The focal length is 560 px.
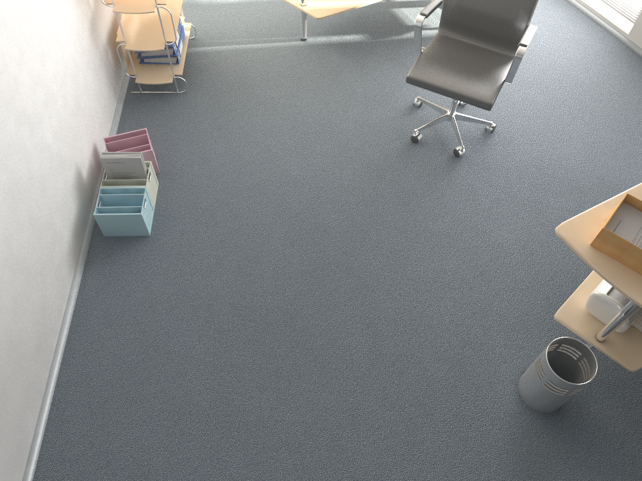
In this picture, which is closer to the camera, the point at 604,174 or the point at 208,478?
the point at 208,478

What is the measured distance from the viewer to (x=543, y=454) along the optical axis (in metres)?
2.43

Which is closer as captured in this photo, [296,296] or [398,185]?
[296,296]

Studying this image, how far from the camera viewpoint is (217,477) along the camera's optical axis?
2.34 m

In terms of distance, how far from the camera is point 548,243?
306 cm

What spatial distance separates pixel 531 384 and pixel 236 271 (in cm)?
152

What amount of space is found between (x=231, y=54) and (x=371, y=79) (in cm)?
101

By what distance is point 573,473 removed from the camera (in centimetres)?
239

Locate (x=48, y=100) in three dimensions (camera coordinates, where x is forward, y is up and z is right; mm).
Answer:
(2584, 653, -1267)

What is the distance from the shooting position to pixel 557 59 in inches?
156

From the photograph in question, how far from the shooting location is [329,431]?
246cm

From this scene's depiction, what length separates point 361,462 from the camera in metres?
2.39

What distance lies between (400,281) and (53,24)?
211cm

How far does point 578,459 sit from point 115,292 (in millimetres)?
2311

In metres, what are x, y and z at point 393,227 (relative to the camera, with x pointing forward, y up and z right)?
(3.10, 0.07, 0.40)

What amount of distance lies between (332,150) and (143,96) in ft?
4.31

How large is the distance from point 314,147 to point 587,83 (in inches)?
78.1

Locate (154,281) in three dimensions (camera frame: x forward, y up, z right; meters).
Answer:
(2.87, -0.21, -0.86)

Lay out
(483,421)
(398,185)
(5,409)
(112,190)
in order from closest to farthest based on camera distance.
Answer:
(5,409) → (483,421) → (112,190) → (398,185)

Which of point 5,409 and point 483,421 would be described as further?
point 483,421

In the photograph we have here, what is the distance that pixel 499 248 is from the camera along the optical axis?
9.96 ft

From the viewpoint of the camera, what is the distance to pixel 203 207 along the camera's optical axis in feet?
10.3

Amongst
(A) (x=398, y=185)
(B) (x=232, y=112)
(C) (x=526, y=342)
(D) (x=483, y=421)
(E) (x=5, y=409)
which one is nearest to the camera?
(E) (x=5, y=409)
